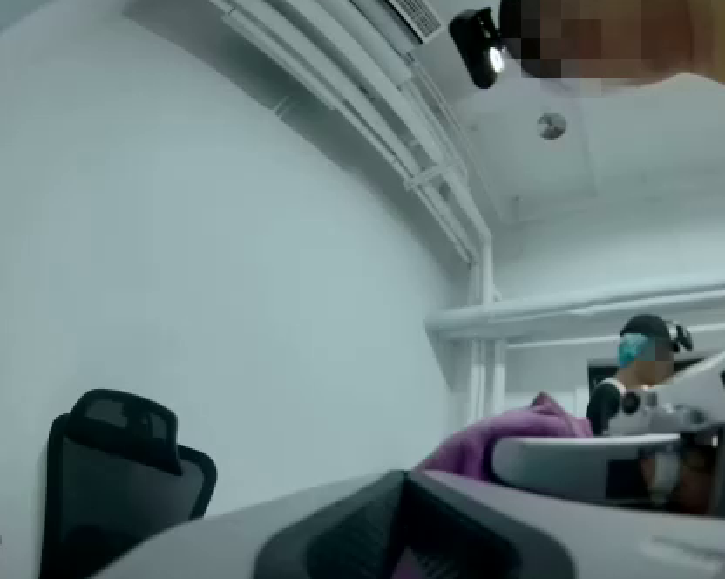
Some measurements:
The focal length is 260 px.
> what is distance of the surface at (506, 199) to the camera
about 2.52 m
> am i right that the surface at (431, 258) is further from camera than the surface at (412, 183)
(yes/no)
yes
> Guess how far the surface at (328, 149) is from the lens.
about 1.87 m
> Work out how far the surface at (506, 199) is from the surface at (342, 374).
about 2.39 m
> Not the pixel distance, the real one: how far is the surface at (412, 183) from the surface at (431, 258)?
about 0.84 m
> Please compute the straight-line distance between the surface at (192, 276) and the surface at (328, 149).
about 1.31 m
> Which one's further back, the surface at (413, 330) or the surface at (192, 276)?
the surface at (413, 330)
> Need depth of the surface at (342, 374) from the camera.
about 1.56 m
